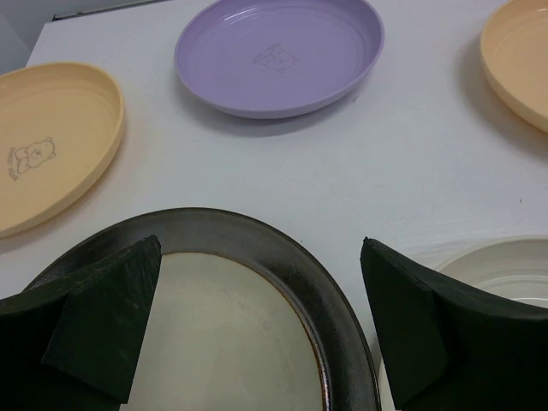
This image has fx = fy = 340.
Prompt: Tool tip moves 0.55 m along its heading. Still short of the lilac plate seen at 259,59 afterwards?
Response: no

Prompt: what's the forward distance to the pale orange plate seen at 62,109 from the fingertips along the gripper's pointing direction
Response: 0.21 m from the fingertips.

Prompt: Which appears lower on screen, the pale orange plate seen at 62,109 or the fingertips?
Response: The fingertips are lower in the image.

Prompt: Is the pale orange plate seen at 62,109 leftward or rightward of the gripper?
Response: I'd say left.

